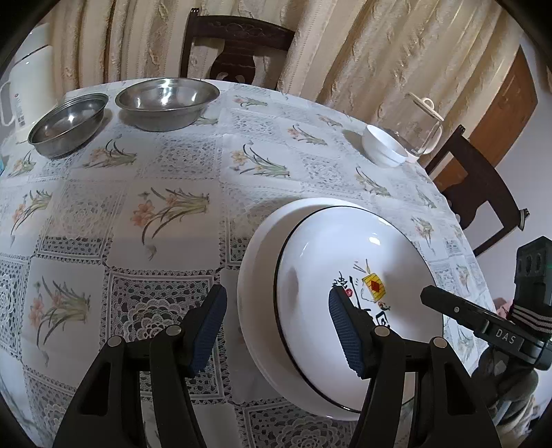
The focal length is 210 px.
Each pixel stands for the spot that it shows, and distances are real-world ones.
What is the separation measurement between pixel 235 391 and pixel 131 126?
0.362 m

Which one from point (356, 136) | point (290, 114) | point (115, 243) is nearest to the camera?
point (115, 243)

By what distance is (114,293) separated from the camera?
4.95 inches

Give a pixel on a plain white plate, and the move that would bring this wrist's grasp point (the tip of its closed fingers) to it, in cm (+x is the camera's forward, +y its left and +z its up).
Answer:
(255, 293), offset (-0.2, 1.3, -0.3)

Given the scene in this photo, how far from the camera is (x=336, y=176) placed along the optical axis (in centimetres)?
31.1

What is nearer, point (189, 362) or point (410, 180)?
point (189, 362)

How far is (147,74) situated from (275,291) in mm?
859

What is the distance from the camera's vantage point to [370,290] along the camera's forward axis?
180mm

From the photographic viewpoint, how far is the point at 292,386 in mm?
99

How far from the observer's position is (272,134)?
327mm

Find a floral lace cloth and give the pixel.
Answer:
(166,214)

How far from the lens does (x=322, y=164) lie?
319mm

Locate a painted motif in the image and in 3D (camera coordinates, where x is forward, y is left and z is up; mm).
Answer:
[374, 287], at (183, -93, -52)

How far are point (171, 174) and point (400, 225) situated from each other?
333 millimetres

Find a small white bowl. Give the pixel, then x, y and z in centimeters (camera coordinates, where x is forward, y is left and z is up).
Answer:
(385, 146), at (34.9, -21.0, 16.8)

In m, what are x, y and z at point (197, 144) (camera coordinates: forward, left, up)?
(0.254, 0.106, 0.119)

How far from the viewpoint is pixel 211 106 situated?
0.333 metres

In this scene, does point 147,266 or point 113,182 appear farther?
point 113,182

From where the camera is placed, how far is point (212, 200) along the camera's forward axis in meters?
0.208

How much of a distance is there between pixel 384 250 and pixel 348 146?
29.2 centimetres

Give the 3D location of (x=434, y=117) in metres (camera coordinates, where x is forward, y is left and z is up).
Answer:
(0.397, -0.437, 0.320)
